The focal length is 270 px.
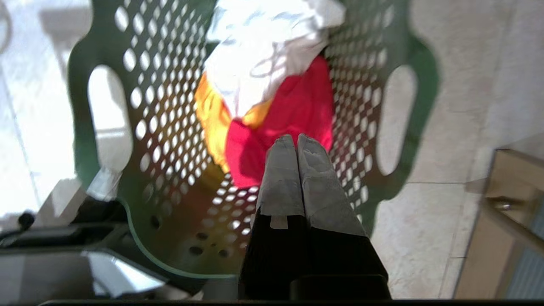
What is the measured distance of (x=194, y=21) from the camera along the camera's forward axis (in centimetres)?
46.6

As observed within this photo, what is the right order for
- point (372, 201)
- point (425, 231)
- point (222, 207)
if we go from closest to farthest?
point (372, 201)
point (222, 207)
point (425, 231)

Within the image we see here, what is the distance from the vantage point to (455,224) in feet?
2.127

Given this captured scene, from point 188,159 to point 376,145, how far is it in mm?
307

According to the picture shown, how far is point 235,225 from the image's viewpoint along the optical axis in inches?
16.71

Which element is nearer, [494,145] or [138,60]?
[138,60]

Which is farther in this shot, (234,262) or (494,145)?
(494,145)

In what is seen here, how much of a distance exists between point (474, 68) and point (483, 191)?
10.91 inches

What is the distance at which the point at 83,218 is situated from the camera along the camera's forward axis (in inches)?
20.93

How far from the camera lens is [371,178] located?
32.0 centimetres

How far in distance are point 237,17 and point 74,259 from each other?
46.0 cm

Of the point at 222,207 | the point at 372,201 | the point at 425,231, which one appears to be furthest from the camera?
the point at 425,231

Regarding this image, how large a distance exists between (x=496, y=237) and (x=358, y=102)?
0.489 meters

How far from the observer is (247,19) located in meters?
0.451

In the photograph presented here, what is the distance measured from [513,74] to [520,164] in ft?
0.615

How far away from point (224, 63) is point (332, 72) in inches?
7.50

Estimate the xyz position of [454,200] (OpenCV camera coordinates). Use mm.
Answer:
(425, 108, 631)

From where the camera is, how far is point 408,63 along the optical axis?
0.244 metres

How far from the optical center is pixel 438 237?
661mm

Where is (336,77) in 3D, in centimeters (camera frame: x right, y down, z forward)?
(10.9, -13.0, 46.8)

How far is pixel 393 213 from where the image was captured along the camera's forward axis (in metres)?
0.647

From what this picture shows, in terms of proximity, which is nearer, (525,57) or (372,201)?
(372,201)

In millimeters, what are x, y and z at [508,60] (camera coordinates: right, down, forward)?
(481, -190, 552)
